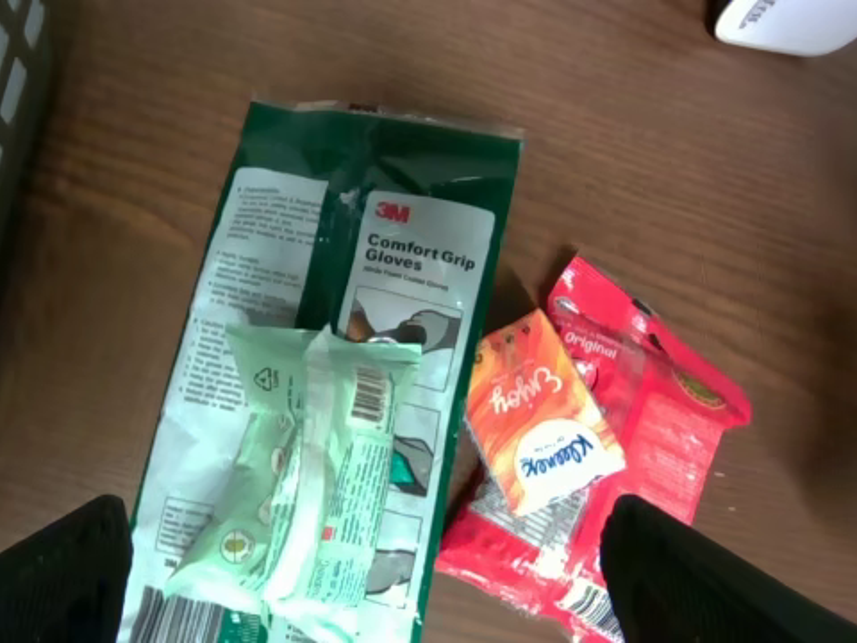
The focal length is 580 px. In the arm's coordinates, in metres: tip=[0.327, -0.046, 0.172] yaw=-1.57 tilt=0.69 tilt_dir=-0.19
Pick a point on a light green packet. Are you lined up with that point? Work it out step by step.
Light green packet: at (279, 556)
Spot straight below the gripper: (304, 484)
Error right in the image ~ -0.009 m
Error up in the image ~ -0.026 m
Image right, in the arm's axes = (cos(yaw), sin(yaw)) = (cos(-1.57), sin(-1.57)) = (0.001, -1.000)
Image up, in the arm's axes = (-sin(yaw), cos(yaw)) = (1.000, 0.001)
Move = error right * image right + error up * image up = -0.009 * (0.001, -1.000) + (-0.026) * (1.000, 0.001) = (-0.026, 0.009) m
New position = tip + move = (0.327, -0.046) + (-0.026, 0.009) = (0.301, -0.037) m
Length of the move = sqrt((-0.026)**2 + 0.009**2) = 0.028 m
Lined up (within 0.02 m)? 0.028 >= 0.02, so no
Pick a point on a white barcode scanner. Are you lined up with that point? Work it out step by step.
White barcode scanner: at (804, 27)
Spot straight below the gripper: (304, 484)
Error right in the image ~ 0.282 m
Error up in the image ~ 0.253 m
Image right, in the arm's axes = (cos(yaw), sin(yaw)) = (cos(-1.57), sin(-1.57)) = (0.001, -1.000)
Image up, in the arm's axes = (-sin(yaw), cos(yaw)) = (1.000, 0.001)
Move = error right * image right + error up * image up = 0.282 * (0.001, -1.000) + 0.253 * (1.000, 0.001) = (0.253, -0.282) m
New position = tip + move = (0.327, -0.046) + (0.253, -0.282) = (0.580, -0.328) m
Length of the move = sqrt(0.253**2 + (-0.282)**2) = 0.379 m
Lined up (within 0.02 m)? 0.379 >= 0.02, so no
